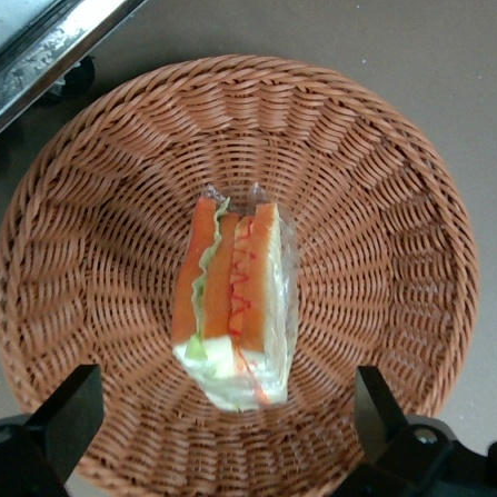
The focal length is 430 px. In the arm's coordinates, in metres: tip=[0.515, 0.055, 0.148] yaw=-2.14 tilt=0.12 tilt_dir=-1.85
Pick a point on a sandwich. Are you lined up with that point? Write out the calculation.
Sandwich: at (232, 301)
Spot straight below the gripper: (230, 355)
Gap right in the image ≈ 0.003 m
Gap up in the image ≈ 0.018 m
Image right, in the arm's axes = (cos(yaw), sin(yaw)) = (cos(-2.14), sin(-2.14)) = (-0.539, -0.842)
Image up, in the arm's axes = (-sin(yaw), cos(yaw)) = (0.842, -0.539)
Move = gap right × image right + gap up × image up = 0.003 × (-0.539, -0.842) + 0.018 × (0.842, -0.539) = (0.014, -0.012) m
Goal = tip + move = (0.515, 0.055) + (0.014, -0.012) = (0.529, 0.043) m
Distance to move = √(0.014² + (-0.012)²) = 0.018 m
Lined up (within 0.02 m)? 0.018 < 0.02, so yes
